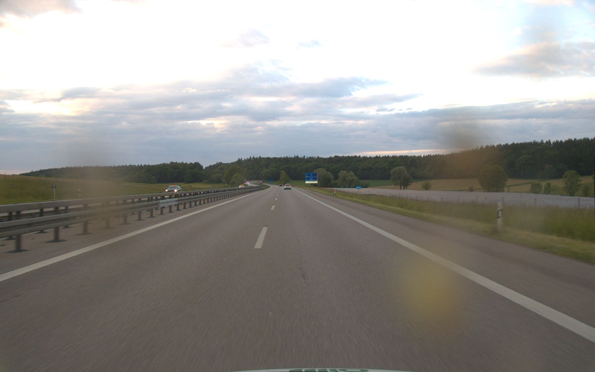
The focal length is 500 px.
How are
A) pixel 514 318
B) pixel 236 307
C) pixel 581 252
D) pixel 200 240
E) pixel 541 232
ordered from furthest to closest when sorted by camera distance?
pixel 541 232 > pixel 200 240 > pixel 581 252 > pixel 236 307 > pixel 514 318

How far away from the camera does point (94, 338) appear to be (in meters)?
5.14

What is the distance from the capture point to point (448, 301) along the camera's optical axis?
6.73 m

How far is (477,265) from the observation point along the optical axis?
9.83 metres

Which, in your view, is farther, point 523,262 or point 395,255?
point 395,255

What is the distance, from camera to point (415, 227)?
18651 millimetres

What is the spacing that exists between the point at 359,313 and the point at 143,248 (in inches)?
296

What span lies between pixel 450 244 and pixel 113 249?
28.3 ft

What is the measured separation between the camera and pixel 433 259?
415 inches

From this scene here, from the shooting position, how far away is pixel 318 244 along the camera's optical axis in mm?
13224

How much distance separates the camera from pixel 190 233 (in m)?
16.0

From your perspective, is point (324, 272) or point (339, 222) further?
point (339, 222)

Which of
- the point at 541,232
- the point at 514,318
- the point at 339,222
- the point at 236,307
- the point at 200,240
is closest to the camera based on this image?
the point at 514,318

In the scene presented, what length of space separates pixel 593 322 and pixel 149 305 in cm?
540

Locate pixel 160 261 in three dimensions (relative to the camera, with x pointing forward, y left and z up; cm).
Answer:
(1015, 287, -152)

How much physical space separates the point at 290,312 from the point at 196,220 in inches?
628

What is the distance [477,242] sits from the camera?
13.8 m

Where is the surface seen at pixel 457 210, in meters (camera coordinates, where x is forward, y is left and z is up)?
(24.37, -7.54, -1.25)

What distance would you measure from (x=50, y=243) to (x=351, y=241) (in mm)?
8175

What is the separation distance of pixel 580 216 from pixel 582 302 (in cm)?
1008

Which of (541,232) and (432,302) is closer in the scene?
(432,302)

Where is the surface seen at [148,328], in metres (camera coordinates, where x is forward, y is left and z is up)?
(5.47, 1.68, -1.51)

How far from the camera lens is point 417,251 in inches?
468
